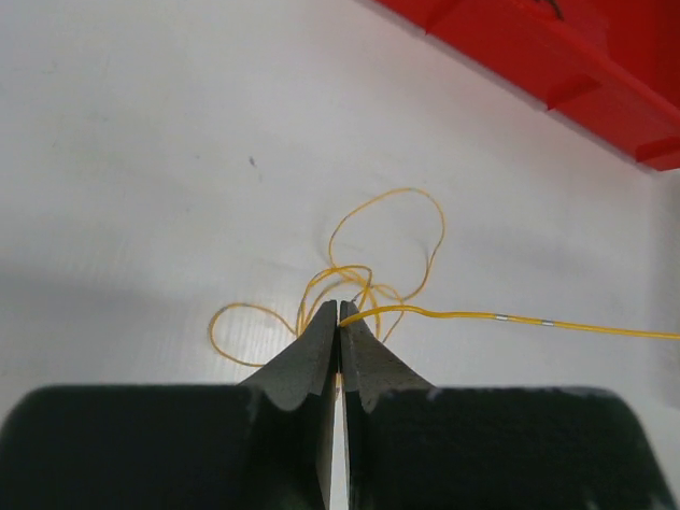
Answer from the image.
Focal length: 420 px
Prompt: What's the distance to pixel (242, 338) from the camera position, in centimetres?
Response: Roughly 25.2 centimetres.

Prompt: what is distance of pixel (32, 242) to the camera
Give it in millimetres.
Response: Roughly 211 millimetres.

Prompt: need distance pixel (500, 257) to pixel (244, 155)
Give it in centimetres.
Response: Roughly 22.4 centimetres.

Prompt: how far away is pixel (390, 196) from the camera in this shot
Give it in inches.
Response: Roughly 12.2 inches.

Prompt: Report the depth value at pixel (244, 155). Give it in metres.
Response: Roughly 0.265 metres.

